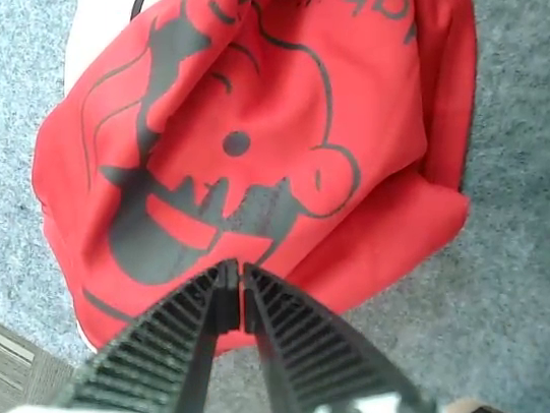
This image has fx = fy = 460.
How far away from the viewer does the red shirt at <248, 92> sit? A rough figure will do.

16 centimetres.

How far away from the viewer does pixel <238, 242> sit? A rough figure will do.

16 centimetres.

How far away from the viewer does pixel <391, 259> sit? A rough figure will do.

18 centimetres.

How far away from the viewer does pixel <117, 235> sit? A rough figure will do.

17 centimetres.

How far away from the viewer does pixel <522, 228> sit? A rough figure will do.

21 centimetres.

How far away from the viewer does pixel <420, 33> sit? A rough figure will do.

19 centimetres.

